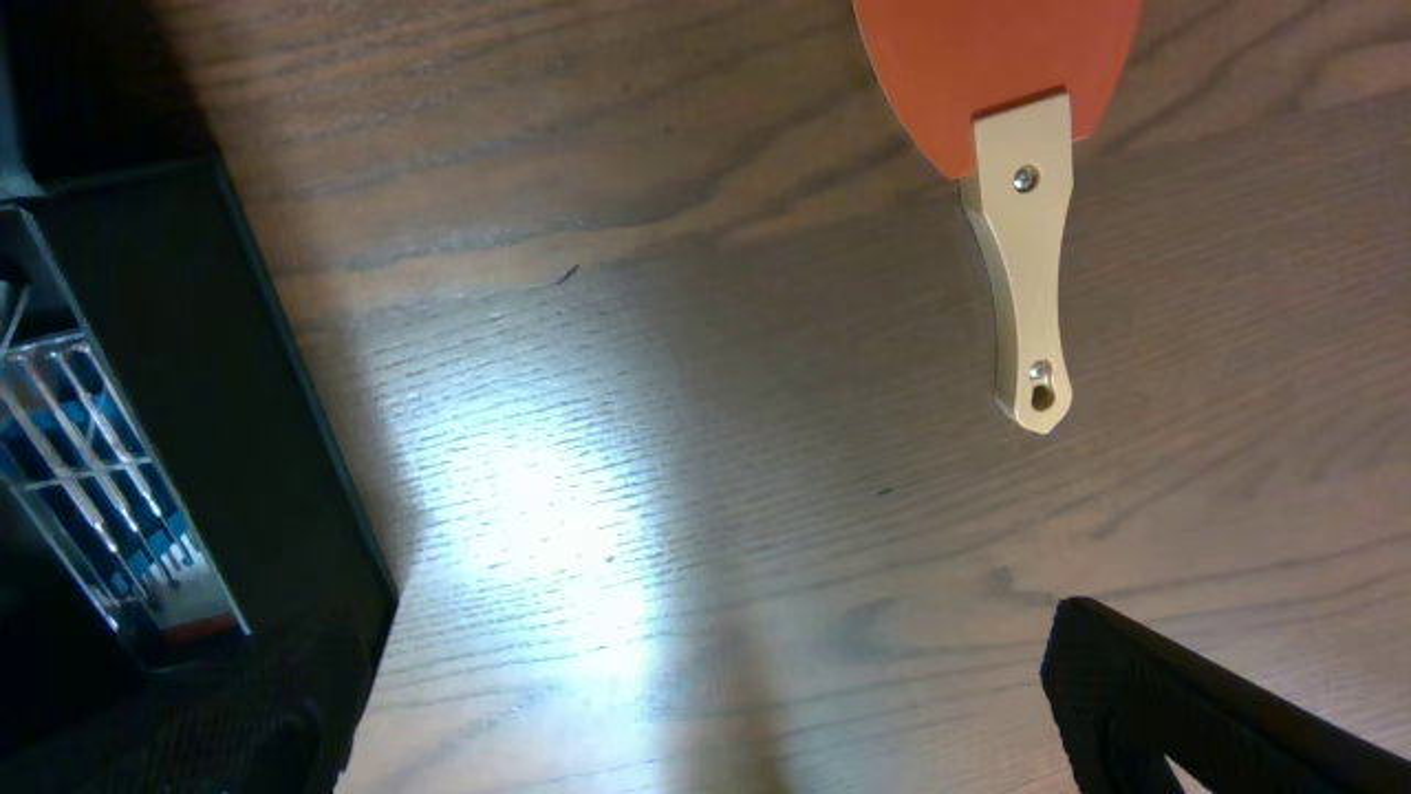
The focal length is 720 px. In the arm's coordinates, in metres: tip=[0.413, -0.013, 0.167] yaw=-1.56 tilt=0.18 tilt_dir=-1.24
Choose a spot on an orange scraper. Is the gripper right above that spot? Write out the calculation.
Orange scraper: at (997, 69)
Going straight down, the gripper lands at: (619, 311)
Offset right in the picture ≈ 0.123 m
Offset up in the picture ≈ 0.083 m
Picture right, in the arm's axes = (cos(yaw), sin(yaw)) = (cos(-1.56), sin(-1.56)) = (0.011, -1.000)
Picture up, in the arm's axes = (-sin(yaw), cos(yaw)) = (1.000, 0.011)
Move = offset right * picture right + offset up * picture up = 0.123 * (0.011, -1.000) + 0.083 * (1.000, 0.011) = (0.084, -0.122) m
New position = tip + move = (0.413, -0.013) + (0.084, -0.122) = (0.497, -0.135) m
Distance to move = sqrt(0.084^2 + (-0.122)^2) = 0.148 m
Lined up (within 0.02 m)? 0.148 >= 0.02, so no
